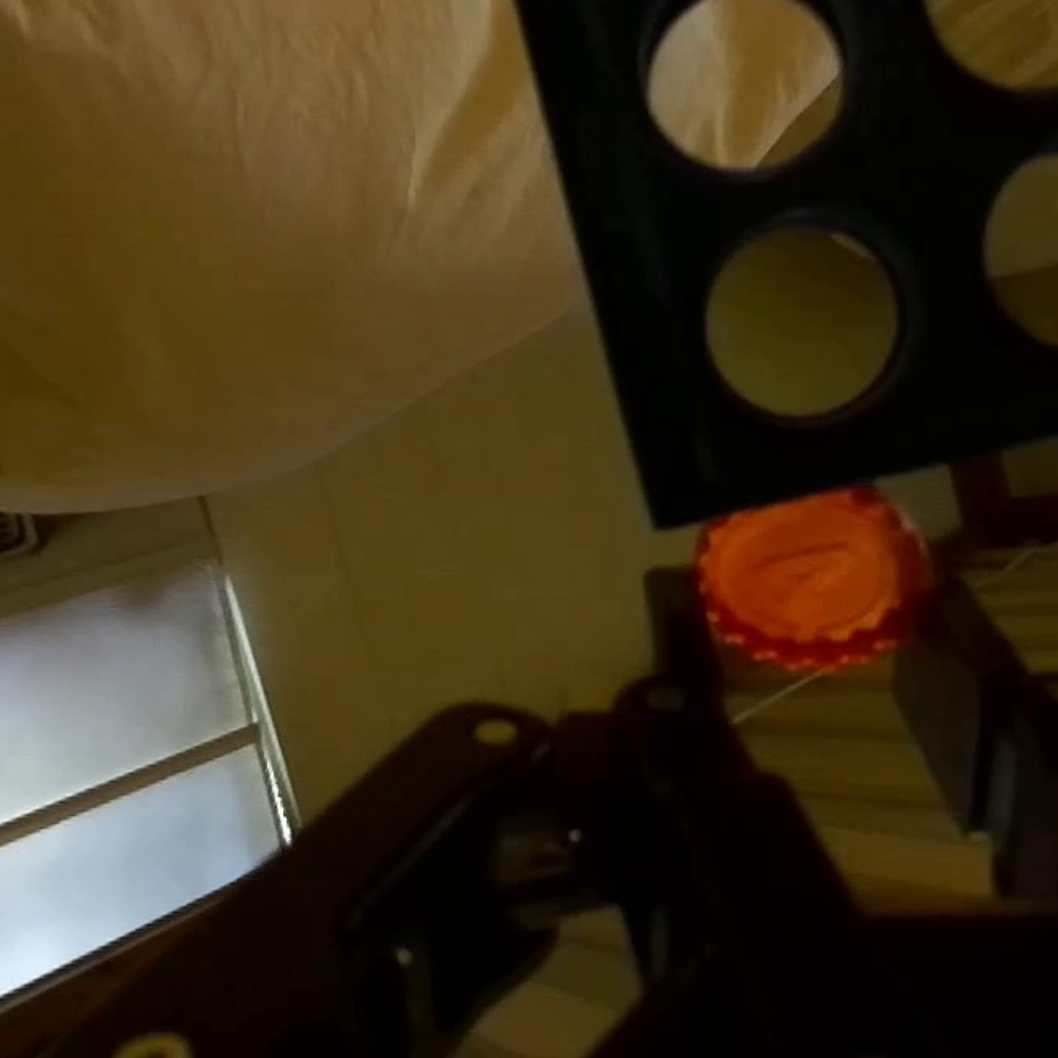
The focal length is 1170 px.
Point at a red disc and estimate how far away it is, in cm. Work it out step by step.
Position in the image: (809, 579)
Edge pixels: (798, 500), (837, 670)
Span in the image = sqrt((837 - 798)^2 + (670 - 500)^2) = 174 px
Physical span: about 2.3 cm
Distance = focal length * physical span / span in the image = 1170 * 2.3 / 174 = 15.5 cm
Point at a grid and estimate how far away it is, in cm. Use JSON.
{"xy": [928, 396], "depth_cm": 15.5}
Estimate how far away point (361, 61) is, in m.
0.41
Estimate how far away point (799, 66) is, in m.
0.53
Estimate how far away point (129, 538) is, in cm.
123.7
